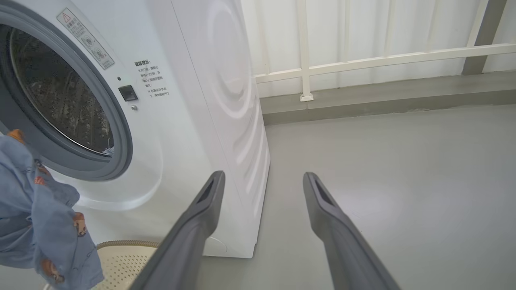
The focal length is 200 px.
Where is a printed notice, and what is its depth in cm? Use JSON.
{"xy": [149, 71], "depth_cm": 23.5}
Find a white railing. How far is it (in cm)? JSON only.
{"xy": [472, 50], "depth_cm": 80.0}
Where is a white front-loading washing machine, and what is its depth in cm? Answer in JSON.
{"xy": [130, 102], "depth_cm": 28.6}
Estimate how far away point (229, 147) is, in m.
0.381
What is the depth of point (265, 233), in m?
0.540
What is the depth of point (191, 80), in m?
0.263
